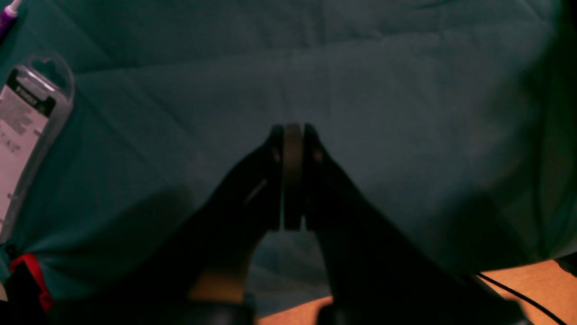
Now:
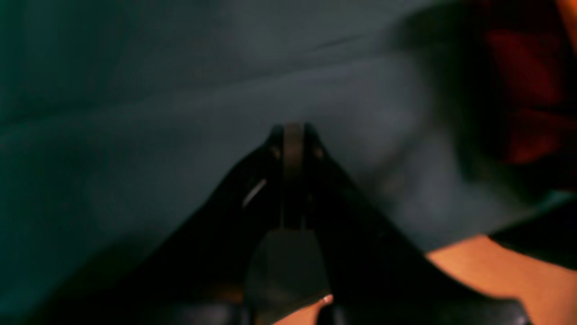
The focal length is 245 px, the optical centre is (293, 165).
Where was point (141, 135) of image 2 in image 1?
[220, 94]
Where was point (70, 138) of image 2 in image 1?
[155, 90]
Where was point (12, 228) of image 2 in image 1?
[100, 169]
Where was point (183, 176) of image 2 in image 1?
[256, 140]
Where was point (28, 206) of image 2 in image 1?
[115, 150]
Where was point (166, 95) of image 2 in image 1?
[249, 55]
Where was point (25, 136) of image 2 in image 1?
[116, 83]
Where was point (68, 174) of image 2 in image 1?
[151, 125]
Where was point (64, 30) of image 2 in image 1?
out of view
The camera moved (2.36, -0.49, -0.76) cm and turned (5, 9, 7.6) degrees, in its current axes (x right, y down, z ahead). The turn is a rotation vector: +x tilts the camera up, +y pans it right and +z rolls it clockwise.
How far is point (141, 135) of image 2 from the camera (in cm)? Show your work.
Match in image 1: (220, 94)
Lens distortion: small
Without the rotation = (220, 94) rotated by (-5, -9, -7.6) degrees = (170, 126)
Shift in x = 170 - 141 = 29 px
Pixels from centre = 170 - 293 = -123 px
Depth = (focal length · move right - pixels from centre · move ahead) / shift = (245 · 2.36 - (-123) · (-0.76)) / 29 = (578.2 - 93.48) / 29 = 484.72 / 29 = 16.7 cm
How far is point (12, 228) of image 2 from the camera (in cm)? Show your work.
Match in image 1: (100, 169)
Lens distortion: too large to triangulate
Depth ≈ 15.8 cm
